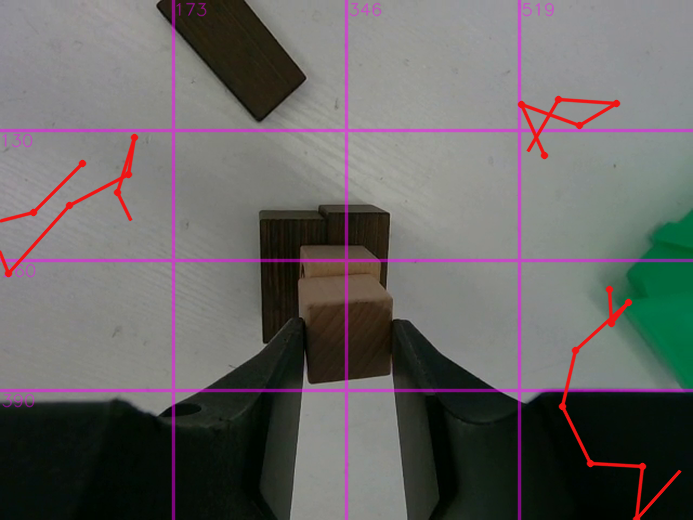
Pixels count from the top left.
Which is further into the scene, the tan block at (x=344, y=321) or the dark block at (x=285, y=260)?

dark block

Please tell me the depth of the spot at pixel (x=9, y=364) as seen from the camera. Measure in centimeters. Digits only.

20.6

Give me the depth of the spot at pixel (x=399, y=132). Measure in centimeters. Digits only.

21.7

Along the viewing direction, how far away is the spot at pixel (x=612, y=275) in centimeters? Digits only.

26.9

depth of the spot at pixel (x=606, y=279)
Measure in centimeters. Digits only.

26.9

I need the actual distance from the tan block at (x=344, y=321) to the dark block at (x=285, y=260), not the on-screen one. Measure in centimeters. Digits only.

6.4

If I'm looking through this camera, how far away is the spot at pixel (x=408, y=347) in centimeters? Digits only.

11.3

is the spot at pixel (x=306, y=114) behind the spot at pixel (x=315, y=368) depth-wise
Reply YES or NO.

YES

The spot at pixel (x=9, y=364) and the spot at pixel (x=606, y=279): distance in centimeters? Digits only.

33.7

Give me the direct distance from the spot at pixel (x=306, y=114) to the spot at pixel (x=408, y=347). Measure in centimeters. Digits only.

13.8

